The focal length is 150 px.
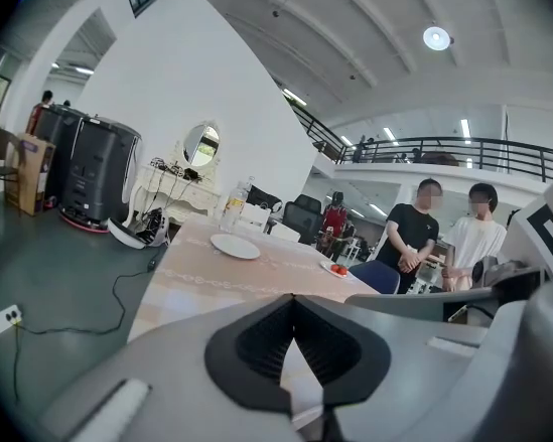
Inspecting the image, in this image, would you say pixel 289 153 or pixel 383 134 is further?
pixel 383 134

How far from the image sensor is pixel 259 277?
12.88 inches

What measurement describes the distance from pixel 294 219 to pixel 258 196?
1.668 ft

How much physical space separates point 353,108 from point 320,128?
1966mm

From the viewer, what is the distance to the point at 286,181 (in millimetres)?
2379

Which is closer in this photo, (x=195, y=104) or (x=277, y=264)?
(x=277, y=264)

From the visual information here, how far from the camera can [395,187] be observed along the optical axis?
299.8 centimetres

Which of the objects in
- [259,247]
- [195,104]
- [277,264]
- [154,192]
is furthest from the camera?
[195,104]

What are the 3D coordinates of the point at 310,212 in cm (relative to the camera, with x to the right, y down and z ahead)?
(40.5, -9.7, 177.5)

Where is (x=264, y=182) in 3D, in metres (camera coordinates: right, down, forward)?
(-0.184, -0.569, 2.237)

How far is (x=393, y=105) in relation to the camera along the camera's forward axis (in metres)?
3.449

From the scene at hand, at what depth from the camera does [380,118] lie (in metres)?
4.309

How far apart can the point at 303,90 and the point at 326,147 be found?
309.2cm

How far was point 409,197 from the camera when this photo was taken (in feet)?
7.684

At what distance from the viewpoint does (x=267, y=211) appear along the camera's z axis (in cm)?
104.8

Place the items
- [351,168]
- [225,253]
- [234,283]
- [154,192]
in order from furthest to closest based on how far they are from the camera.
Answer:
[351,168] → [154,192] → [225,253] → [234,283]

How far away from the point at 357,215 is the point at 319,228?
5.181 metres

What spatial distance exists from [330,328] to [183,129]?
2.279 metres

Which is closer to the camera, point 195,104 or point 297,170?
point 195,104

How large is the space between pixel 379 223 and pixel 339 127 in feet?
14.800

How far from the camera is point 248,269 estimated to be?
1.128ft

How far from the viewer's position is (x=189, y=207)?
1.631 metres

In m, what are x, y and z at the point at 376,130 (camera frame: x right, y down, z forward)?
(3.987, -3.765, 4.913)
